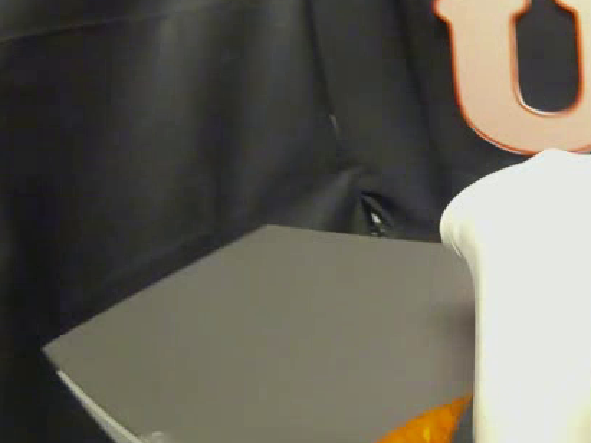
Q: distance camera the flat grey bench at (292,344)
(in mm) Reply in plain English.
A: The flat grey bench at (292,344) appears at a camera distance of 286 millimetres.
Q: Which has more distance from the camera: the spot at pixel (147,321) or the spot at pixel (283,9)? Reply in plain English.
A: When the spot at pixel (283,9) and the spot at pixel (147,321) are compared by camera distance, the farther is the spot at pixel (283,9).
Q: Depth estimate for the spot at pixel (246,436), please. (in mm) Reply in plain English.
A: As far as I can tell, the spot at pixel (246,436) is 218 millimetres from the camera.
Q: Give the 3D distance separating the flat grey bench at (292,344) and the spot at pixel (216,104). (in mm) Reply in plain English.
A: The vector from the flat grey bench at (292,344) to the spot at pixel (216,104) has a length of 541 millimetres.
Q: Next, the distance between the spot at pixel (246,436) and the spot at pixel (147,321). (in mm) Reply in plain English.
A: distance from the spot at pixel (246,436) to the spot at pixel (147,321) is roughly 178 millimetres
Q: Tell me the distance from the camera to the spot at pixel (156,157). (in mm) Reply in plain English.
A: The z-distance from the camera to the spot at pixel (156,157) is 676 millimetres.
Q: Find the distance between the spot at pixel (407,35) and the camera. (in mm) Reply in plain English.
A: Along the camera's viewing axis, the spot at pixel (407,35) is 721 millimetres out.
